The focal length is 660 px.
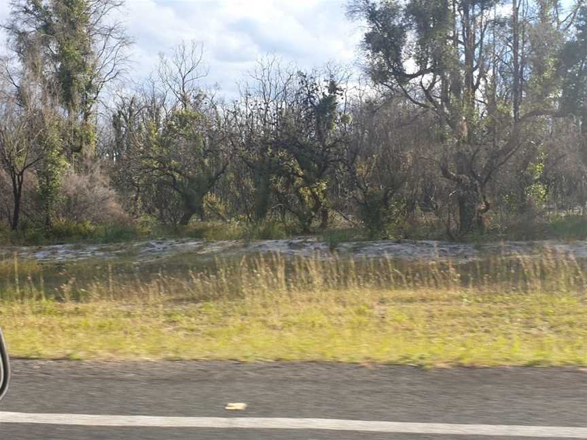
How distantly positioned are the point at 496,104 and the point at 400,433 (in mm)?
21891

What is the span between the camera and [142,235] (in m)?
28.7

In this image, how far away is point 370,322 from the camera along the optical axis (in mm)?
10602

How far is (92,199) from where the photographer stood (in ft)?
101

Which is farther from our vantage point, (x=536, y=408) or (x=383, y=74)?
(x=383, y=74)

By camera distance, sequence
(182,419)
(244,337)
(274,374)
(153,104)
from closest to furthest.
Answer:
1. (182,419)
2. (274,374)
3. (244,337)
4. (153,104)

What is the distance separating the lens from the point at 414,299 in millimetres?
13539

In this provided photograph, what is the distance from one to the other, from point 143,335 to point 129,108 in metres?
40.2

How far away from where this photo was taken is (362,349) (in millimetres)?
7469

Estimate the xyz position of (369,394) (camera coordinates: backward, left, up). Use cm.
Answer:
(-551, -64, -146)

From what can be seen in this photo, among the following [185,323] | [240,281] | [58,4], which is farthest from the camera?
[58,4]

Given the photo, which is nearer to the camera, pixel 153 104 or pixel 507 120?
pixel 507 120

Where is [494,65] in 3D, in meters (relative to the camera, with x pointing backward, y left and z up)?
(-25.19, -7.70, 5.91)

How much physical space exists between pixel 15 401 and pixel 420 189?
2261 cm

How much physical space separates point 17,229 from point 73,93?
28.9 feet

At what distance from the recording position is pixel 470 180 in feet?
81.6

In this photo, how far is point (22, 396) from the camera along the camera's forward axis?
18.0ft

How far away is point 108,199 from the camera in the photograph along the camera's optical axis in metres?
30.9

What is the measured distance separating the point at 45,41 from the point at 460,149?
23054 mm

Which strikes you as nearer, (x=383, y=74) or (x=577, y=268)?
(x=577, y=268)

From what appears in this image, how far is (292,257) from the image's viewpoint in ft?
74.3

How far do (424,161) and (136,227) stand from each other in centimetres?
1316

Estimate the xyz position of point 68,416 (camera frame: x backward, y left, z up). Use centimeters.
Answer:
(-500, 171, -149)
